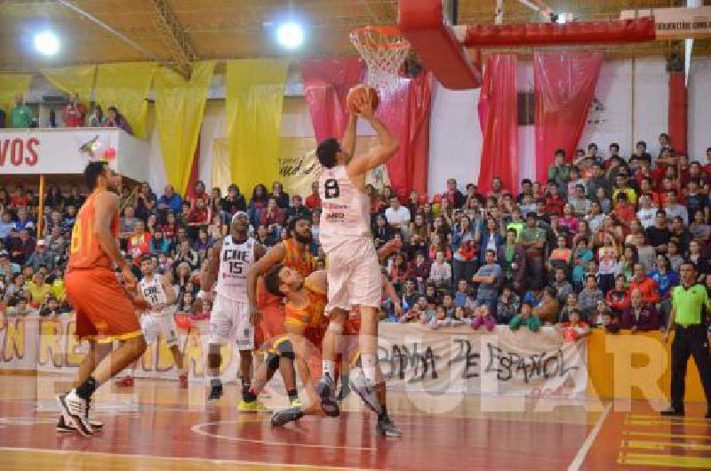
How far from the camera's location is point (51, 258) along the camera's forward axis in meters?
21.9

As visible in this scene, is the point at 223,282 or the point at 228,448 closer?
the point at 228,448

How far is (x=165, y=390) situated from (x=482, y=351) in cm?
515

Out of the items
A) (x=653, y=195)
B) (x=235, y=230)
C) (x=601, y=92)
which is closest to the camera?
(x=235, y=230)

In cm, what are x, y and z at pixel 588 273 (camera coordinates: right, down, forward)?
(399, 65, 1614)

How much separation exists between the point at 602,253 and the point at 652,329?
216 cm

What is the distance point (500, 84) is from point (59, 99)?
12591mm

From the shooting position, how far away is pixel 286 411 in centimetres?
791

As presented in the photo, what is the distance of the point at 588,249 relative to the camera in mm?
17000

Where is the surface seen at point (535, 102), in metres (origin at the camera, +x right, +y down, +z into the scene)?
(4.36, -3.22, 22.86)

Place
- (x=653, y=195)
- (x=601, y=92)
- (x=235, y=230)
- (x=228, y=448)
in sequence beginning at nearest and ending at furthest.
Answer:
(x=228, y=448) < (x=235, y=230) < (x=653, y=195) < (x=601, y=92)

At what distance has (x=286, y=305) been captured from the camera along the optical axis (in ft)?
29.5

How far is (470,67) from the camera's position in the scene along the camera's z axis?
11641mm

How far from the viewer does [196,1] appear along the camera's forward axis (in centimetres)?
2336

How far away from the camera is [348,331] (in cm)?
1077

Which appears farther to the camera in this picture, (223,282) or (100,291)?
(223,282)

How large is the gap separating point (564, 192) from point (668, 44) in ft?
17.9

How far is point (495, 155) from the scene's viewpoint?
2306 centimetres

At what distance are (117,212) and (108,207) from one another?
18 centimetres

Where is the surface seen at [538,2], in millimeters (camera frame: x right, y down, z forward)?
(2643, -3376, 13648)

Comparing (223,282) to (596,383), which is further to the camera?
(596,383)

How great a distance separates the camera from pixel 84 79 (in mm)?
26219

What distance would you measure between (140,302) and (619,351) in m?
9.29
